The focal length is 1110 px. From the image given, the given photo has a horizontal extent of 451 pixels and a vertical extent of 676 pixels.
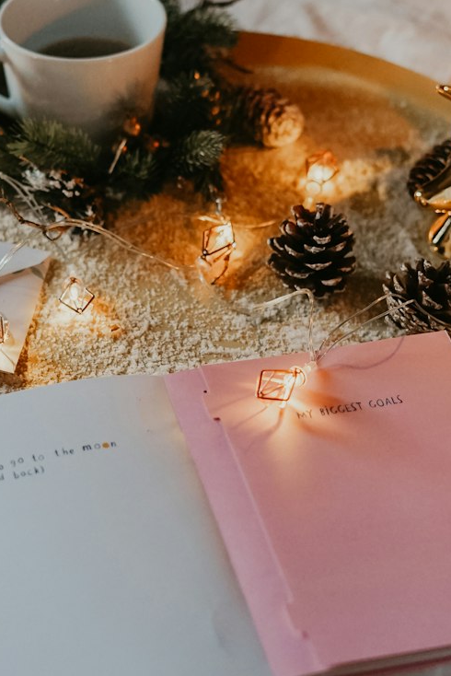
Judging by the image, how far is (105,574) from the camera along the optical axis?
0.58 m

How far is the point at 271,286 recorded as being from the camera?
0.74 meters

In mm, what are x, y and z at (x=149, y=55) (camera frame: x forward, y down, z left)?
(754, -194, 52)

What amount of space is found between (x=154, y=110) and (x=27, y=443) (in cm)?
31

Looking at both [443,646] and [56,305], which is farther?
[56,305]

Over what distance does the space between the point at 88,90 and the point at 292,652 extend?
1.30 ft

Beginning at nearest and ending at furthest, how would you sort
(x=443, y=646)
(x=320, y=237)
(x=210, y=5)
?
1. (x=443, y=646)
2. (x=320, y=237)
3. (x=210, y=5)

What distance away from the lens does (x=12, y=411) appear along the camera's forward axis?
64 cm

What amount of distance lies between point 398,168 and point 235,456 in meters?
0.30

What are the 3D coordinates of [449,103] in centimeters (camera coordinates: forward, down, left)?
(86, -18, -17)

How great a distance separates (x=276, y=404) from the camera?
65 centimetres

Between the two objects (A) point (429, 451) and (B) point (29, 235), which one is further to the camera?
(B) point (29, 235)

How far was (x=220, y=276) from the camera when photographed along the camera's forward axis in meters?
0.74

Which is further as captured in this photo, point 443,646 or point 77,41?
point 77,41

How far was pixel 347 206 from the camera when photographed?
2.62 ft

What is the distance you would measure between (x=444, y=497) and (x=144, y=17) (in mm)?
401

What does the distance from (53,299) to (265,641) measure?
0.27 metres

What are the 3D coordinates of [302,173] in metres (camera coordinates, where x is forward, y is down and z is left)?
(0.83, -0.12, -0.06)

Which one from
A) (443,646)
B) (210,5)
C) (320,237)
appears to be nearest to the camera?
(443,646)

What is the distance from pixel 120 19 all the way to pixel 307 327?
28 centimetres

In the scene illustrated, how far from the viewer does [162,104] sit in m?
0.83

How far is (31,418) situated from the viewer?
2.09 feet

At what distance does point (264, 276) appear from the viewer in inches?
29.3
